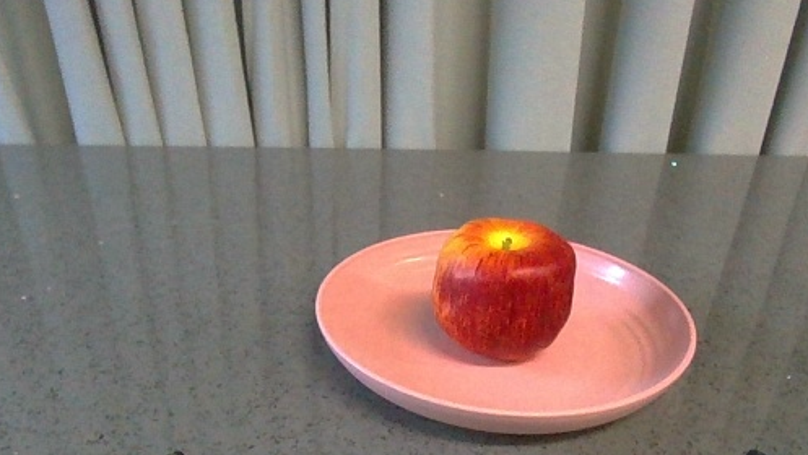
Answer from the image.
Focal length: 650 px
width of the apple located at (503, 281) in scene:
7 cm.
